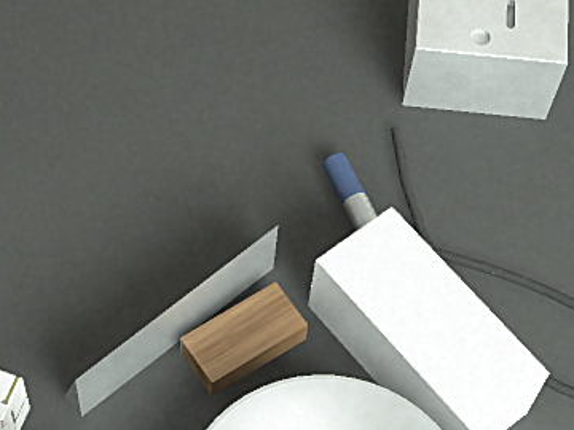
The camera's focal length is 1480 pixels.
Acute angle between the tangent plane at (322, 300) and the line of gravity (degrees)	0
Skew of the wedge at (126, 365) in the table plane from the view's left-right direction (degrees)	42
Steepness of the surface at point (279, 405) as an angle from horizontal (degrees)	57
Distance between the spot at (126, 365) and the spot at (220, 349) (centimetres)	5
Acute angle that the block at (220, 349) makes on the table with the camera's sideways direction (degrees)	35
